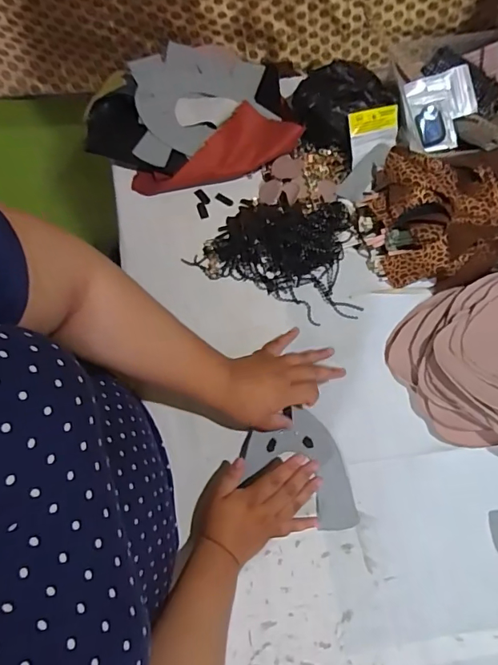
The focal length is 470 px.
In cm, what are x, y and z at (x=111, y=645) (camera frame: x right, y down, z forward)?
(-7.8, 17.7, 26.4)

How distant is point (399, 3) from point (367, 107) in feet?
0.74

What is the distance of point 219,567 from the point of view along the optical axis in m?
0.52

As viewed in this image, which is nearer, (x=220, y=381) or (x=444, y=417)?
(x=220, y=381)

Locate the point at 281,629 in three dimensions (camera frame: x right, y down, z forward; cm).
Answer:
(4.0, 37.0, 58.2)

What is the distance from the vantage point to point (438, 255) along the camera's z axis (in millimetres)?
639

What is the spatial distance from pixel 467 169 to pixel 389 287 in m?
0.19

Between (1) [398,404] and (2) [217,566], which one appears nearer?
(2) [217,566]

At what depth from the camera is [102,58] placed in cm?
81.5

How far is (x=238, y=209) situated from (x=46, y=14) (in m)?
0.42

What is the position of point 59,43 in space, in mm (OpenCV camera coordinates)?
(-314, -478, 772)

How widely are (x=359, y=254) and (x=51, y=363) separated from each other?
0.51m

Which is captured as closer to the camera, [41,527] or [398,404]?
[41,527]

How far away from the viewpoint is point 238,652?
571 millimetres

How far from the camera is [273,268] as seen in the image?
68.7 cm

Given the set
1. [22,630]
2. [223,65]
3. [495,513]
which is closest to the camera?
[22,630]

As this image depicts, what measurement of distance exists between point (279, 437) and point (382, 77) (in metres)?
0.61

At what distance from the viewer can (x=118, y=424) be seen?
1.457 ft

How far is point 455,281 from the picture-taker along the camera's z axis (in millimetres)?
675

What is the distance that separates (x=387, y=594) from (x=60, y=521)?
48.5cm

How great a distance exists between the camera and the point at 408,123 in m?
0.70

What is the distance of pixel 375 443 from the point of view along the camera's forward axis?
2.088ft

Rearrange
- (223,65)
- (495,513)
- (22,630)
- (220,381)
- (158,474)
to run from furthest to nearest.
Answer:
(223,65) > (495,513) > (220,381) > (158,474) > (22,630)
